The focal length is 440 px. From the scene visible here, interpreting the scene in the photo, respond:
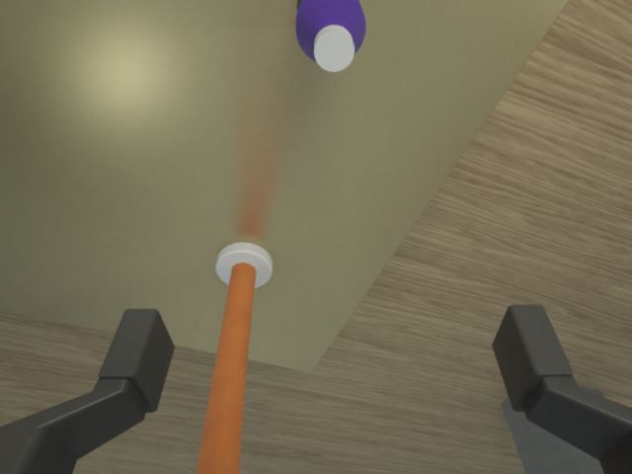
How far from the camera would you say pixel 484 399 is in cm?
226.7

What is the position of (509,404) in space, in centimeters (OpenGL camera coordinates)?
(98.9, -85.8, -224.1)

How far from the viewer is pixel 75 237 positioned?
2.213 feet

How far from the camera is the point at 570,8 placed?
1.056m

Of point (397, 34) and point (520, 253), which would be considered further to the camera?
point (520, 253)

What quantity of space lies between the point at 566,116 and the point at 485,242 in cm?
48.9

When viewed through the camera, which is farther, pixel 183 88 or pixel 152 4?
pixel 183 88

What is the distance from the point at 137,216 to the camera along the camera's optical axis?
0.651 m

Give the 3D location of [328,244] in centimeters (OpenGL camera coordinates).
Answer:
(2.0, -1.2, -69.5)

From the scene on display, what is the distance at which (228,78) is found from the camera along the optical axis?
519 millimetres

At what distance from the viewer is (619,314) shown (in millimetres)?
1832

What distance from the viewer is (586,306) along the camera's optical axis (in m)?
1.793

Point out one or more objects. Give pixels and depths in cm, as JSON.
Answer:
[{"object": "bottle", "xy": [330, 31], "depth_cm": 31.5}]

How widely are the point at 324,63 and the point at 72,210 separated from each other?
487 mm

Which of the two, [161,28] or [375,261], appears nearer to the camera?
[161,28]

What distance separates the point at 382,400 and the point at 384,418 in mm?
192

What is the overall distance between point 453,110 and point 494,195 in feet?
3.126

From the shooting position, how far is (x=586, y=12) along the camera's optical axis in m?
1.062
